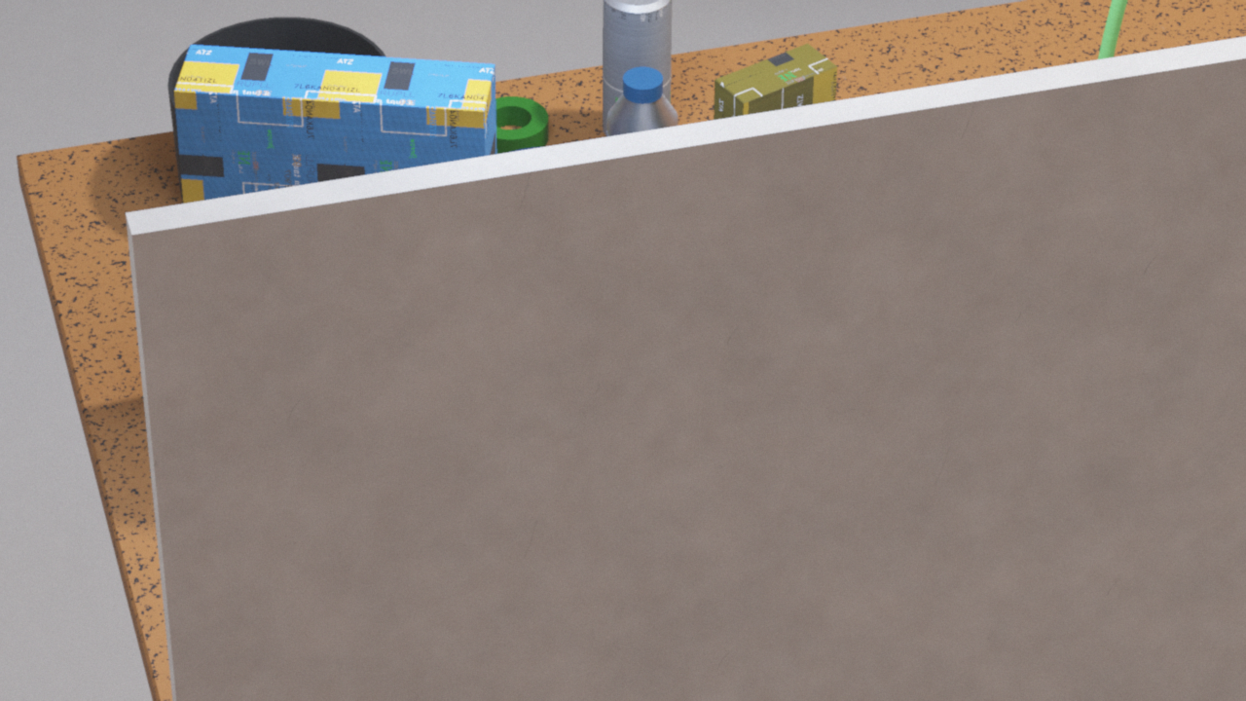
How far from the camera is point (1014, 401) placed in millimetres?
2268

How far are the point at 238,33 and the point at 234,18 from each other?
1.722m

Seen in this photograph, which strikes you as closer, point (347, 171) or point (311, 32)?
point (347, 171)

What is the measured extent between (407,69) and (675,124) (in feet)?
1.204

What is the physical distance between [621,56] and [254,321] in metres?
0.900

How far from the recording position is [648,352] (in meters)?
2.167

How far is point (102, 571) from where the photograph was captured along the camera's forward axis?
387.6 centimetres

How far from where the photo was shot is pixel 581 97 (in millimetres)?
3039

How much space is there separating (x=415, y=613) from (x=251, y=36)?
83.5cm

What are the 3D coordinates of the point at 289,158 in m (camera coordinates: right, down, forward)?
(-0.223, -0.129, 2.556)

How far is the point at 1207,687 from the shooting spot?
247.3cm

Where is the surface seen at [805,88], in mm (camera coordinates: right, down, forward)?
(133, -192, 2785)

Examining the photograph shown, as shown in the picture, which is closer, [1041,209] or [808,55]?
[1041,209]

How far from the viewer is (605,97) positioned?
2968 mm

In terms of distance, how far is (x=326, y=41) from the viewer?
2960mm

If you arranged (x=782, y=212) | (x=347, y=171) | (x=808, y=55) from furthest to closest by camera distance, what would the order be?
(x=808, y=55) > (x=347, y=171) > (x=782, y=212)

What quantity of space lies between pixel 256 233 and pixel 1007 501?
535mm

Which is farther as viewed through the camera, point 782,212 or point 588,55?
point 588,55

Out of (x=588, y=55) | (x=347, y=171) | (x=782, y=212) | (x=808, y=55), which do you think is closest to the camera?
(x=782, y=212)

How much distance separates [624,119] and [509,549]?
693 mm

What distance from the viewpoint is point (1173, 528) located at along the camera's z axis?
2372 mm

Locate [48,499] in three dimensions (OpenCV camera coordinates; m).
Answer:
(-0.597, 0.155, 3.961)

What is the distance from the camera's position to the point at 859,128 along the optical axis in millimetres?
2108
